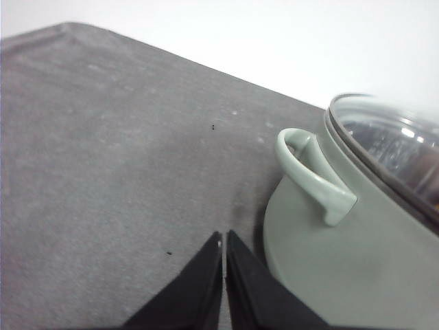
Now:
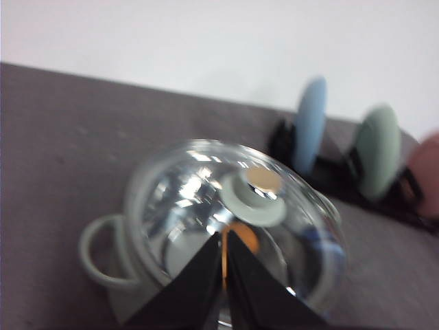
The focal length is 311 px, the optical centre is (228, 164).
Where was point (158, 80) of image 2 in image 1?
[306, 92]
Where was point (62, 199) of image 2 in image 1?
[212, 155]
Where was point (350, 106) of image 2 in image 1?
out of view
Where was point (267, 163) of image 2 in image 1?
out of view
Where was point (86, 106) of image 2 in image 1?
[237, 98]
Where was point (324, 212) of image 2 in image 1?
out of view
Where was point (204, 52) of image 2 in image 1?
[363, 68]
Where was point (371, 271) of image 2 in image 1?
out of view
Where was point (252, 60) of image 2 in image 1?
[416, 84]
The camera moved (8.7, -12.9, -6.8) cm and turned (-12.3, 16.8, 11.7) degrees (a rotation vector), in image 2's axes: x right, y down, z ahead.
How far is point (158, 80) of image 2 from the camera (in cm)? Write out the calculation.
Match in image 1: (306, 92)
Lens distortion: small
Without the rotation = (306, 92) rotated by (12.3, -16.8, -11.7) degrees = (192, 13)
Shift in y = 13 − 80 = -67 px
Pixels from centre = 13 − 164 = -151 px
Depth = (focal length × move down − pixels from centre × move ahead) ÷ shift = (311 × (-12.9) − (-151) × (-6.8)) ÷ (-67) = (-4011.9 − 1026.8) ÷ (-67) = -5038.7 ÷ (-67) = 75.2 cm
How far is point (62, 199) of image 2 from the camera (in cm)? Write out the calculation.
Match in image 1: (212, 155)
Lens distortion: small
Without the rotation = (212, 155) rotated by (12.3, -16.8, -11.7) degrees = (106, 98)
Shift in y = 98 − 199 = -101 px
Pixels from centre = 98 − 164 = -66 px
Depth = (focal length × move down − pixels from centre × move ahead) ÷ shift = (311 × (-12.9) − (-66) × (-6.8)) ÷ (-101) = (-4011.9 − 448.8) ÷ (-101) = -4460.7 ÷ (-101) = 44.2 cm
